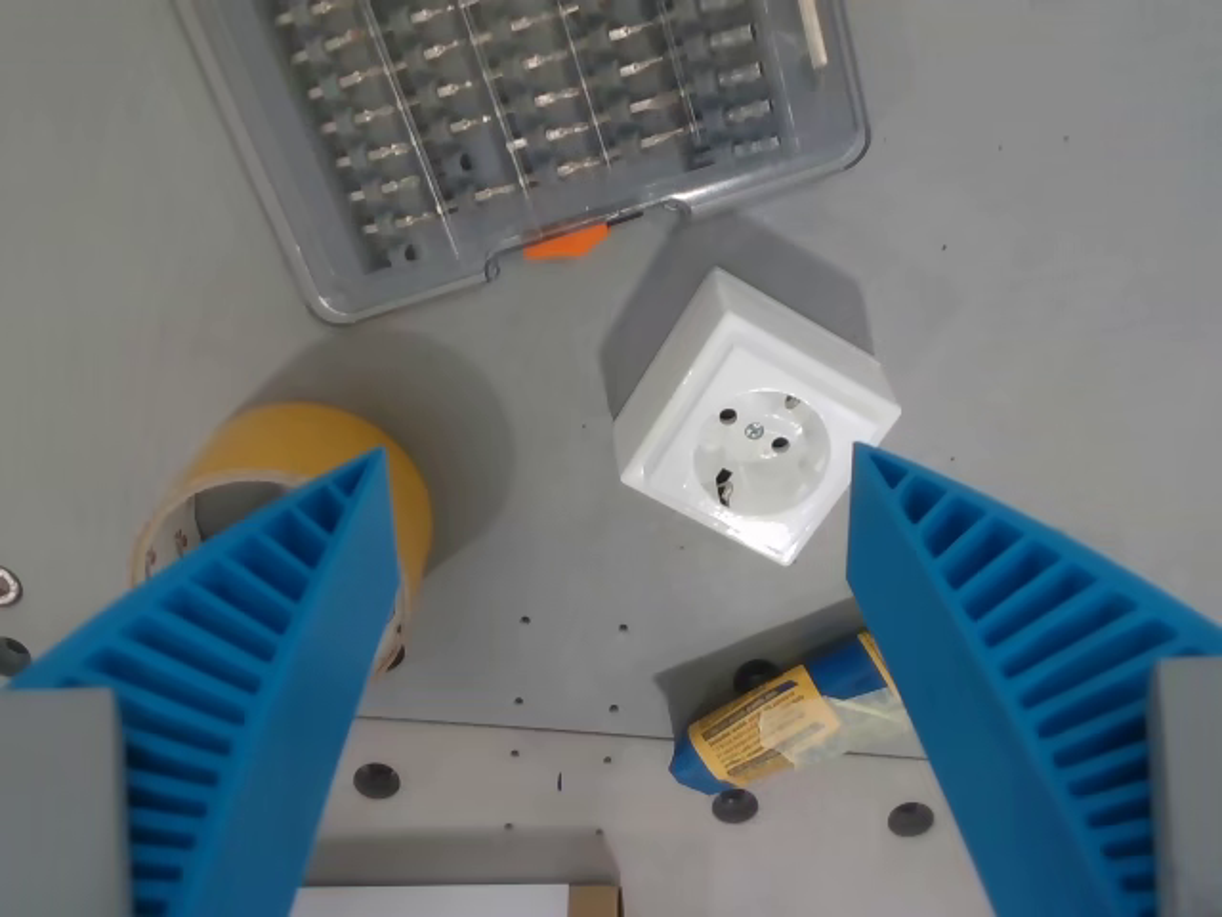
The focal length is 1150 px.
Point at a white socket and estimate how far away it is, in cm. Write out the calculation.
Location: (739, 425)
Edge pixels: (694, 519), (815, 324)
Apparent span = √((815 - 694)² + (519 - 324)²) = 229 px
Physical span ≈ 7.2 cm
Depth = focal length · physical span / apparent span = 1150 · 7.2 / 229 = 36.2 cm
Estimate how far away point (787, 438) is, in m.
0.353
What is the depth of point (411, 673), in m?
0.430
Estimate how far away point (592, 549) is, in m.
0.408
